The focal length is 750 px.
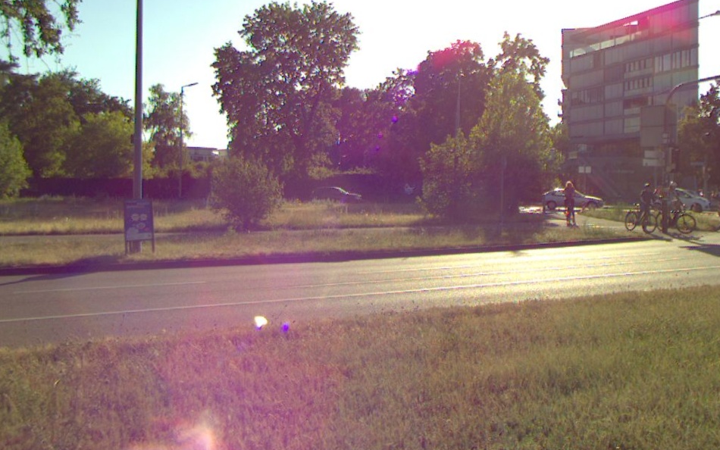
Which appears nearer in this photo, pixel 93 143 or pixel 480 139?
pixel 480 139

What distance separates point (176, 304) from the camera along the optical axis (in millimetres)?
9315

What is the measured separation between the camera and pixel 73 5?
17437 millimetres

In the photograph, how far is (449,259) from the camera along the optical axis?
49.9 ft

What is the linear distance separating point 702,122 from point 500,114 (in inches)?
1646

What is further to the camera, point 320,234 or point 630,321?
point 320,234

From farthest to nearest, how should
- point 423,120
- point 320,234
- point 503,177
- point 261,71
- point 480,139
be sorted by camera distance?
1. point 261,71
2. point 423,120
3. point 480,139
4. point 503,177
5. point 320,234

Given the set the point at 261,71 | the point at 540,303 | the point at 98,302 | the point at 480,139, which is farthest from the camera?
the point at 261,71

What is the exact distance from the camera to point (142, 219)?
16475 millimetres

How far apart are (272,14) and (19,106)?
26661mm

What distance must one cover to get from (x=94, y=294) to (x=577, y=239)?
44.6 feet

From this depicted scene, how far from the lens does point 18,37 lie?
1527 cm

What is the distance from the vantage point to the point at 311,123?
77.4 m

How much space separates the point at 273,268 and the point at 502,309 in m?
7.13

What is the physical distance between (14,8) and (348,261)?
28.0ft

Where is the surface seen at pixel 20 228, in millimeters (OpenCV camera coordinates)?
(-9687, 82, 21349)

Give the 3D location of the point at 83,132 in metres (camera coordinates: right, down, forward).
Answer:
(-28.15, -9.02, 75.44)

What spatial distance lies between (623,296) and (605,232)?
52.1 ft

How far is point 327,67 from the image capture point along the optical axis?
235 feet

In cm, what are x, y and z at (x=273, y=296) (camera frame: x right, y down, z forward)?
(-113, 90, 993)

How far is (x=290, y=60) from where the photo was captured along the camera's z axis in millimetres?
71311

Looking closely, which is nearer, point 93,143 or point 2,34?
point 2,34

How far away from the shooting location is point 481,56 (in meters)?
70.2
